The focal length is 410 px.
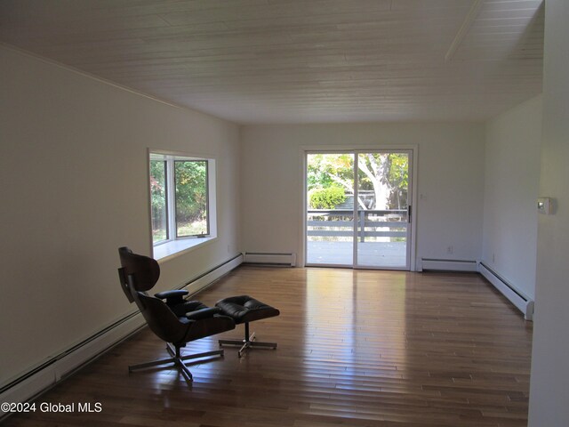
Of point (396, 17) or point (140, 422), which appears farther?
point (140, 422)

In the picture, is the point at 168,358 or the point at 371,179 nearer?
the point at 168,358

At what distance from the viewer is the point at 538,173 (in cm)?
428

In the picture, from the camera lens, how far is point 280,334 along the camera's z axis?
13.1 ft

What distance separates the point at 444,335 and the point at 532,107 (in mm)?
2659

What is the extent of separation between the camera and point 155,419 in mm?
2623

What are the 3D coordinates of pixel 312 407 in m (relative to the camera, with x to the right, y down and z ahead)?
(0.19, 1.29, 2.74)

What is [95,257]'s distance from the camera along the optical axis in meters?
3.50

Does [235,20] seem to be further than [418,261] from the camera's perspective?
No

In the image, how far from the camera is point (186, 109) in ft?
16.9

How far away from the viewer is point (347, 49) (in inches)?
104

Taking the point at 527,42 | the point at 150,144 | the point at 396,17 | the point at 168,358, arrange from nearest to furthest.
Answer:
the point at 396,17 < the point at 527,42 < the point at 168,358 < the point at 150,144

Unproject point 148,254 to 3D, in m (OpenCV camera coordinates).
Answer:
(-1.45, 0.44, 4.38)

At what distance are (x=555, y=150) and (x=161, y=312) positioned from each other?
2.57 metres

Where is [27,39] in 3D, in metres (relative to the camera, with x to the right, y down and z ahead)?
(-1.56, -1.05, 2.48)

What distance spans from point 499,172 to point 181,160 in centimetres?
445

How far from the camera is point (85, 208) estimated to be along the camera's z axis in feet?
11.1

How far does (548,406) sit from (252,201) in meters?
5.72

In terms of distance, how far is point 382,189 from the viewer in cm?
685

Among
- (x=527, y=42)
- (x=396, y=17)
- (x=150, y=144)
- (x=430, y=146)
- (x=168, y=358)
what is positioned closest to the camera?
(x=396, y=17)

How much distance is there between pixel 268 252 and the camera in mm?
7223

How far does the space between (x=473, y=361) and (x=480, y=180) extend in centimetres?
389

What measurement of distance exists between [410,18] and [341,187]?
4.88 meters
